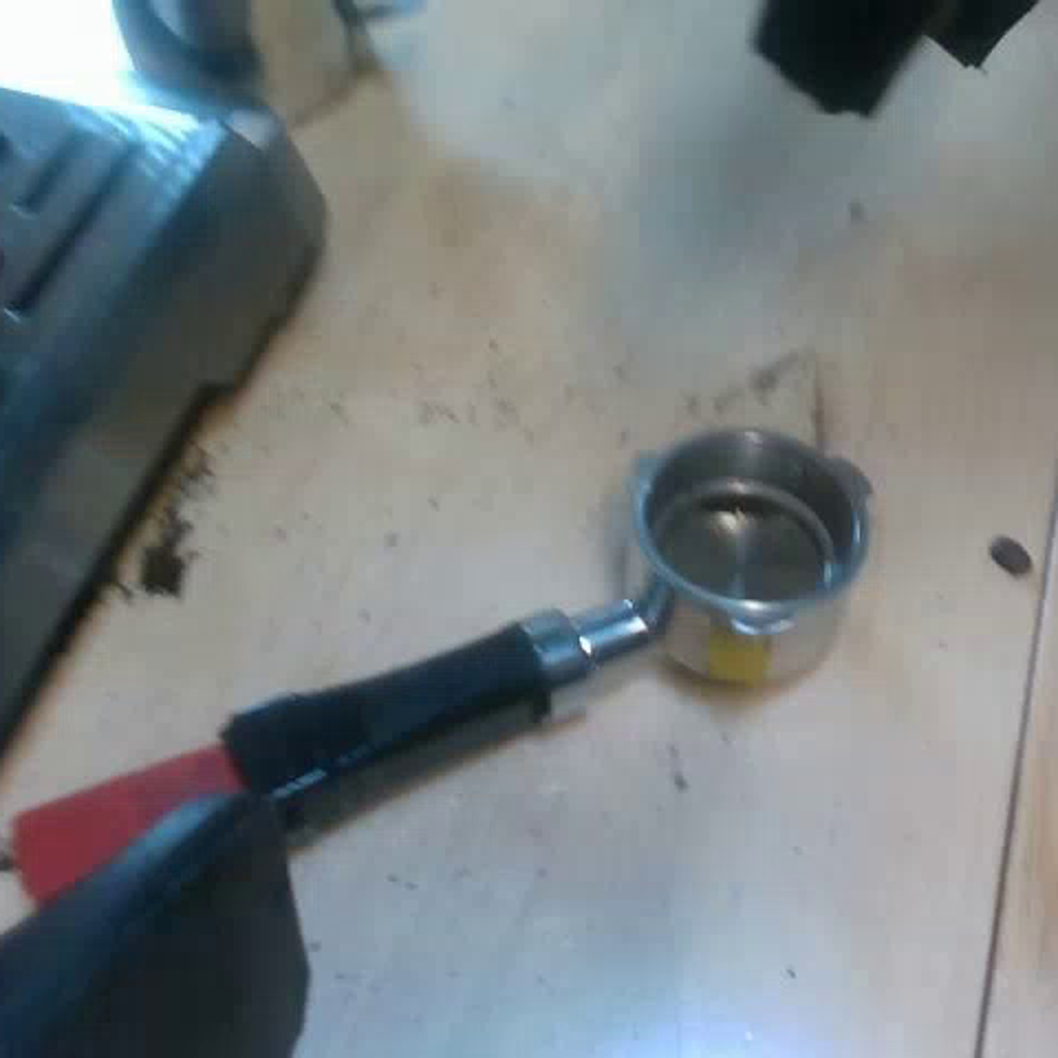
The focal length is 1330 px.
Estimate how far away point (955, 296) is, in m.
0.421
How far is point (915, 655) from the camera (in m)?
0.350
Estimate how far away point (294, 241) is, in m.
0.392
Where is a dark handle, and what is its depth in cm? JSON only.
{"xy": [294, 743], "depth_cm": 29.9}
